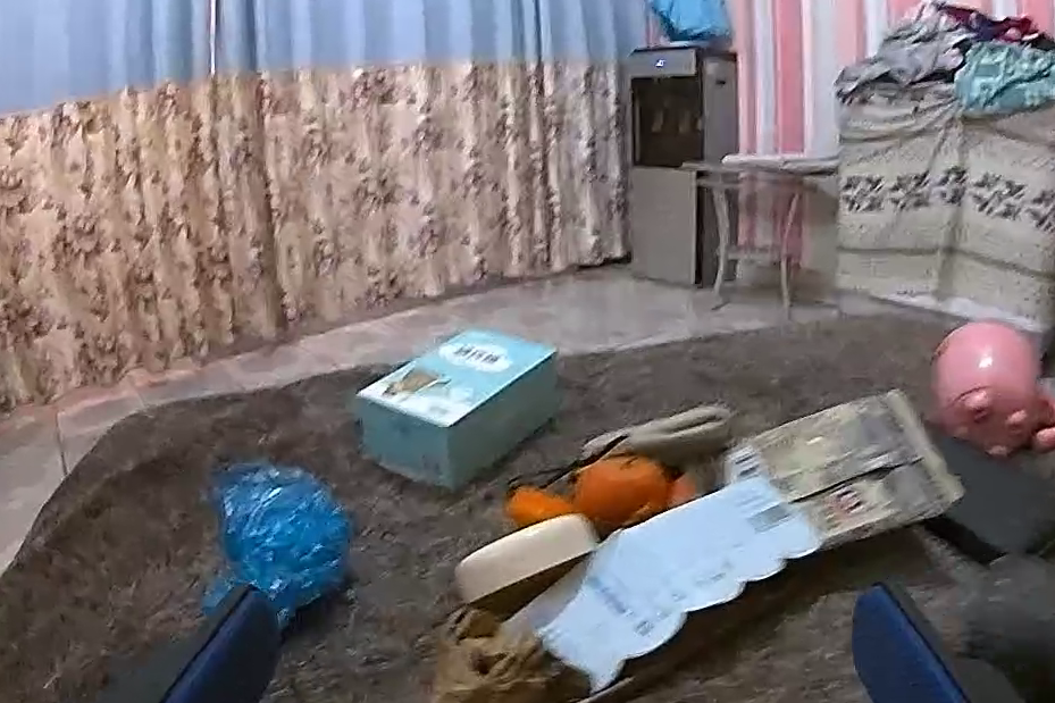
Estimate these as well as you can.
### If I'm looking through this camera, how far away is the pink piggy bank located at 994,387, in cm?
37.4 cm.

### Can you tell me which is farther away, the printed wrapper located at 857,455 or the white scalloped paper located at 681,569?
The printed wrapper.

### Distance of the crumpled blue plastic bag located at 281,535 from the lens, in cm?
27.5 cm.

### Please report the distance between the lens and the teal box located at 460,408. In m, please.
0.380 m.

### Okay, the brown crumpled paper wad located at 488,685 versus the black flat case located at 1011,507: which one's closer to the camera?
The brown crumpled paper wad.

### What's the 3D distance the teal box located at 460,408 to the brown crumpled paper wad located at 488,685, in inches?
7.6 in.

